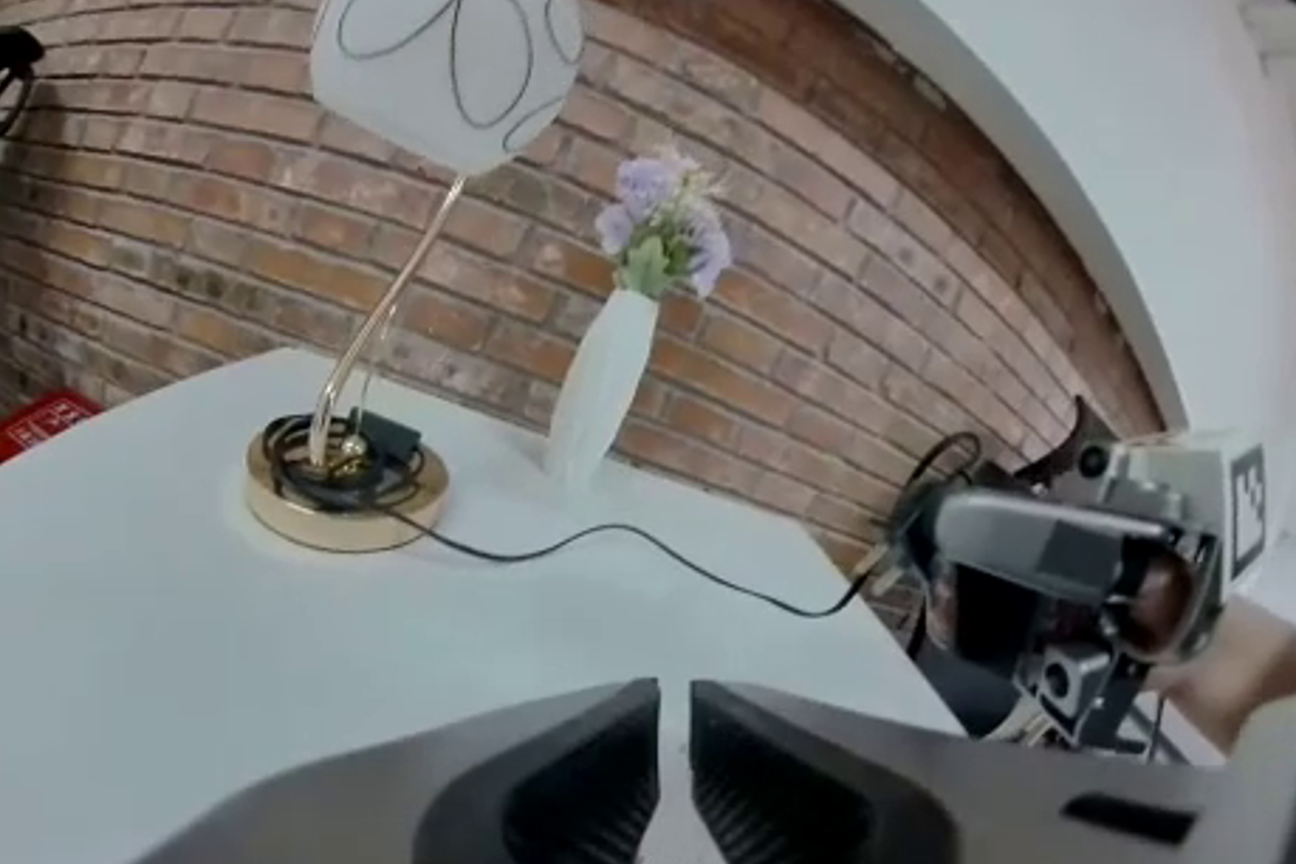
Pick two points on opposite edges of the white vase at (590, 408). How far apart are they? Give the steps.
Physical span ~ 21.1 cm
Edges: (561, 480), (638, 295)
Span in the image = sqrt((638 - 561)**2 + (480 - 295)**2) = 200 px
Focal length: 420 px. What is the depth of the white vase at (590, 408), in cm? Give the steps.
Distance = focal length * physical span / span in the image = 420 * 21.1 / 200 = 44.3 cm
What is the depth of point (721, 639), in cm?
34.0
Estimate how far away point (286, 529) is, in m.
0.213
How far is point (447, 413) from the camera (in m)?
0.492
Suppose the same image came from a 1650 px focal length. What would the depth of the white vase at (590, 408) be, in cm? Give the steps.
Distance = focal length * physical span / span in the image = 1650 * 21.1 / 200 = 174.1 cm
